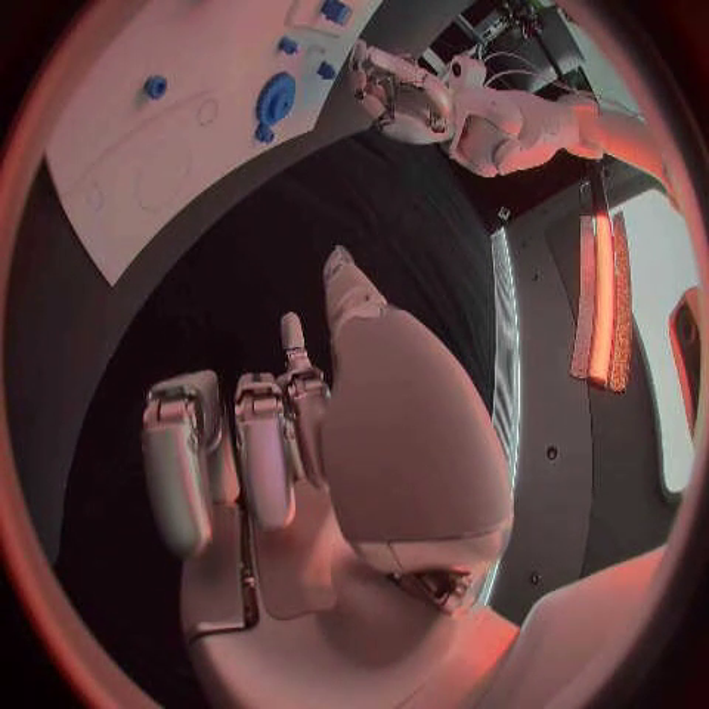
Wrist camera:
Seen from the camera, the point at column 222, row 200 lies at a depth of 234 mm.
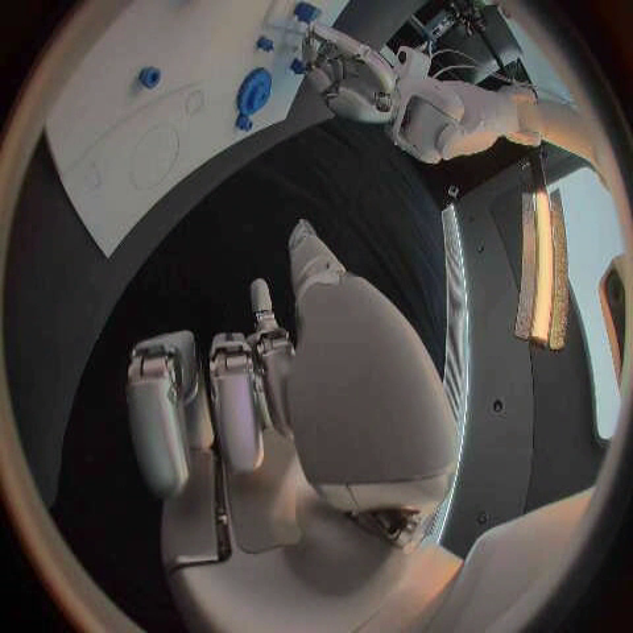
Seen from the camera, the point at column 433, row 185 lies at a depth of 2105 mm.
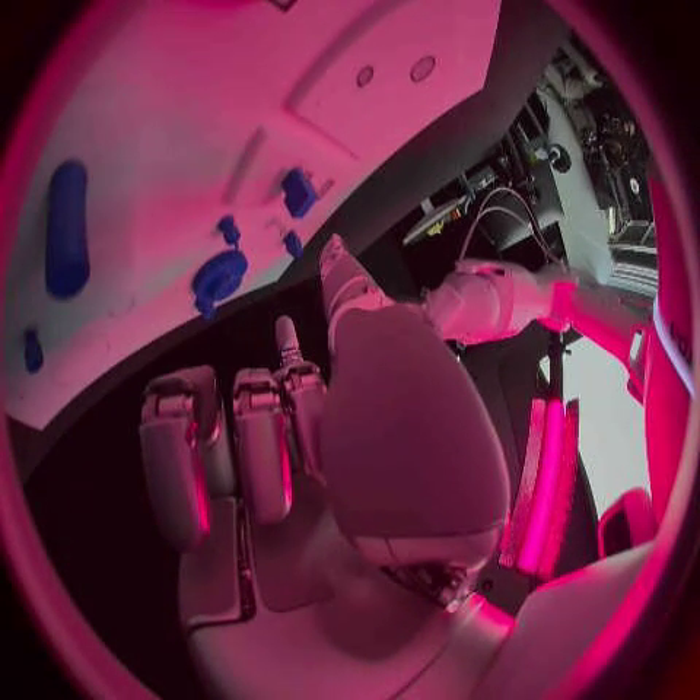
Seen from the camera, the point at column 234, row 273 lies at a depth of 172 mm.
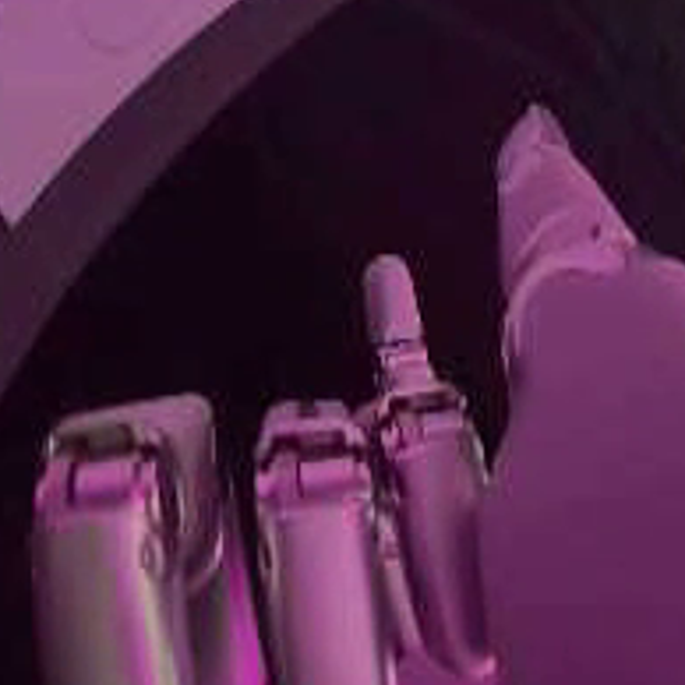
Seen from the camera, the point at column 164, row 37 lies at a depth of 225 mm.
